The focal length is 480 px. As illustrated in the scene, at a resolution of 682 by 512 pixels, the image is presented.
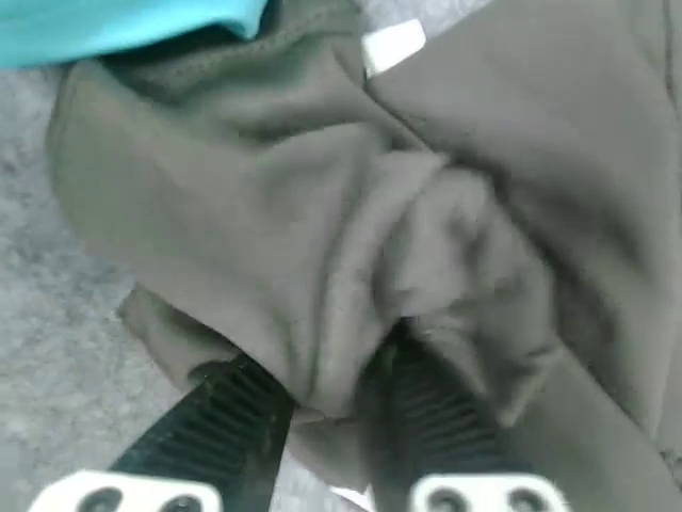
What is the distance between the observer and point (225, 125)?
10.0 cm

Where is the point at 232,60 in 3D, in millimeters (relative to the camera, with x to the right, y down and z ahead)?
(-25, -41, 102)

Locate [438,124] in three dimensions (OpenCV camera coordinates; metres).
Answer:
(0.020, -0.030, 0.110)

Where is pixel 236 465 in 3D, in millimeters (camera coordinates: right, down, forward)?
(-20, 36, 82)

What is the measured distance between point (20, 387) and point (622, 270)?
0.519 ft

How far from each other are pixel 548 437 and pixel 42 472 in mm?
141

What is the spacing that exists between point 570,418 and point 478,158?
72 mm

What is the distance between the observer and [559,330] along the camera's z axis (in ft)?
0.411

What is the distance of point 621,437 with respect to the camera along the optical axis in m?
0.127

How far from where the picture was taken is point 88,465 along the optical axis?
13.7 centimetres

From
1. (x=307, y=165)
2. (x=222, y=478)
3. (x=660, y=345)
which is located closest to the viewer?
(x=222, y=478)

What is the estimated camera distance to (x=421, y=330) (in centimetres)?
11.6

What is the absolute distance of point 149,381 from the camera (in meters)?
0.130

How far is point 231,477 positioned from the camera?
0.261 ft

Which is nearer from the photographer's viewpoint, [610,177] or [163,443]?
[163,443]

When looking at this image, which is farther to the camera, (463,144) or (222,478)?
(463,144)

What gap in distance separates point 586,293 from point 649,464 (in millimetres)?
52

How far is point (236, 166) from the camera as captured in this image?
0.098 metres

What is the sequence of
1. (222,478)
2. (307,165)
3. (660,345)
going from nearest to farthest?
(222,478), (307,165), (660,345)

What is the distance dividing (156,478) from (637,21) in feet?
0.431

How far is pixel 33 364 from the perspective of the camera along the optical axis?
126 millimetres

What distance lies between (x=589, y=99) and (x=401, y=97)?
0.043 metres
